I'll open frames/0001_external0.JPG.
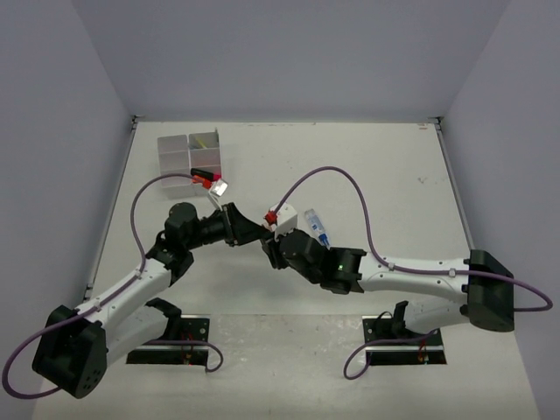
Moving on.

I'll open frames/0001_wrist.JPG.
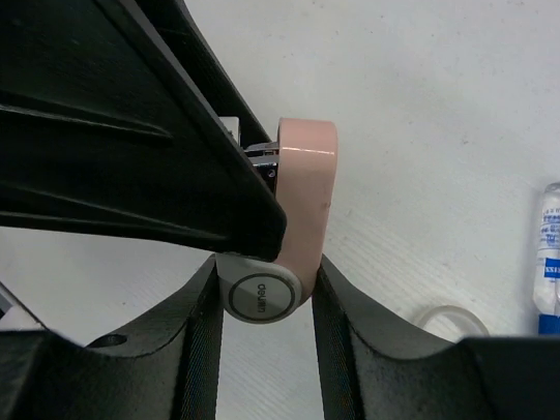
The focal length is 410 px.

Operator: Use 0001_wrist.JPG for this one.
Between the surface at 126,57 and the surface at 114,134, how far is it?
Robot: Approx. 15 mm
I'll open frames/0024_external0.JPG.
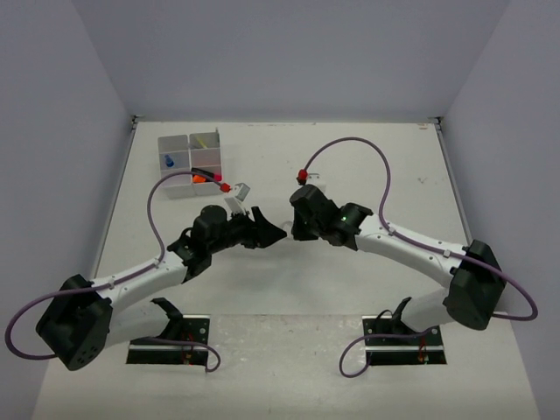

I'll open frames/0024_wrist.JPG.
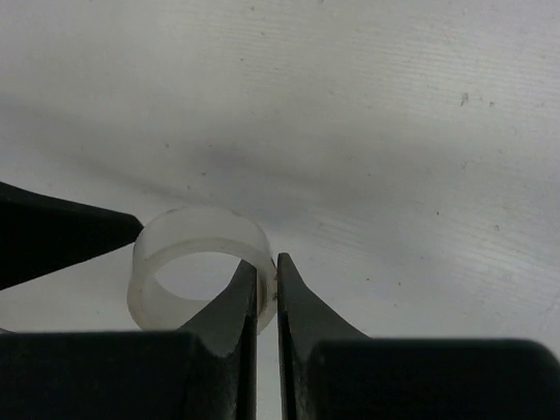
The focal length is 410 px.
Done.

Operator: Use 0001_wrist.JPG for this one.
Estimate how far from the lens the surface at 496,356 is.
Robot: Approx. 33 mm
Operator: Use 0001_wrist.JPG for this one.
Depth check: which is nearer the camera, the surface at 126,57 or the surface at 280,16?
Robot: The surface at 126,57
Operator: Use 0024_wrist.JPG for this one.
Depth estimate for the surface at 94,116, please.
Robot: Approx. 296 mm
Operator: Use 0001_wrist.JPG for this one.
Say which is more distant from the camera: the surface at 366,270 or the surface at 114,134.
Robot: The surface at 366,270
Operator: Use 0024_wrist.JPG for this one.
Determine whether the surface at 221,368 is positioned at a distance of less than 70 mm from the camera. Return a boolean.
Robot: True
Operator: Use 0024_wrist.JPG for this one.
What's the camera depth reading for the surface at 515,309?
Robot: Approx. 249 mm
